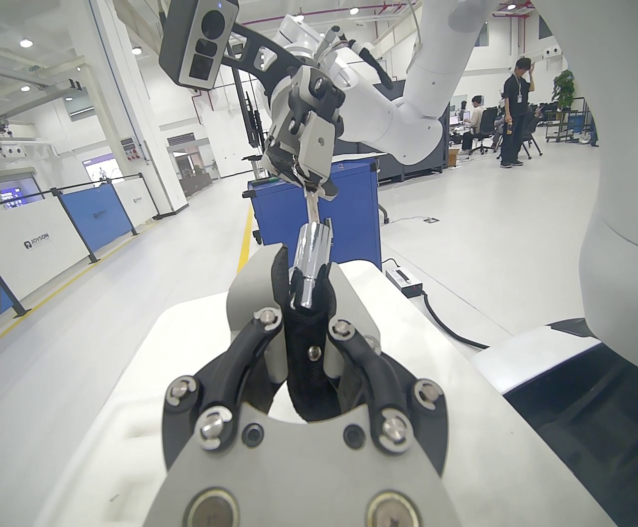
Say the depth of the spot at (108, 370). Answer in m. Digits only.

1.36

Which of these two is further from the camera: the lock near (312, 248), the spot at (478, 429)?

spot at (478, 429)

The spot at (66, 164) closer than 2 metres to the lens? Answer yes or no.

no

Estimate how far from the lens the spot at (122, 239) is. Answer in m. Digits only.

4.58

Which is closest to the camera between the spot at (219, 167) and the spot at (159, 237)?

spot at (159, 237)

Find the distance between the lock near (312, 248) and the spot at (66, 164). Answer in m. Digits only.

7.04

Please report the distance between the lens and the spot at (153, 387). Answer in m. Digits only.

0.40

